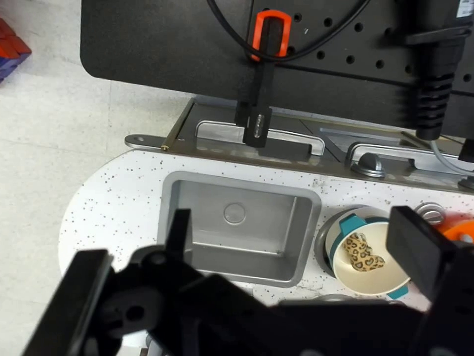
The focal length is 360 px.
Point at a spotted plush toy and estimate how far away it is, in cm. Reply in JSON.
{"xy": [365, 261], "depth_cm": 58.3}
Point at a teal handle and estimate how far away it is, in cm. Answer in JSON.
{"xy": [400, 292], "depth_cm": 61.2}
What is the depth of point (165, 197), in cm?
59.5
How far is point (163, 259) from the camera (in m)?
0.113
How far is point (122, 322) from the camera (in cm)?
11.2
